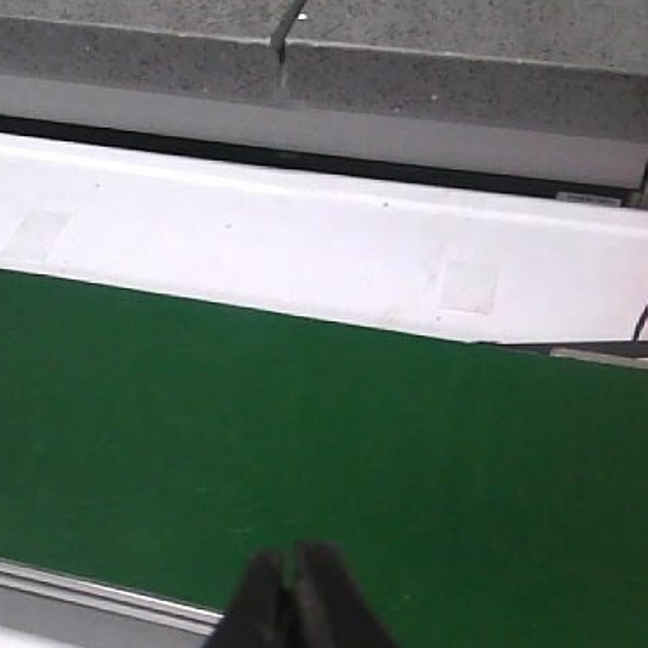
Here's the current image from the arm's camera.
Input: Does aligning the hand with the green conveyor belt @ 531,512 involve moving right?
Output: yes
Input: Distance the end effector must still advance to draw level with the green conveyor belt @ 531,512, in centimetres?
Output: 18.9 centimetres
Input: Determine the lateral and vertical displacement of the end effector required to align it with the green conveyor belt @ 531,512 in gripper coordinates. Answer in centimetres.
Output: right 8.9 centimetres and down 9.0 centimetres
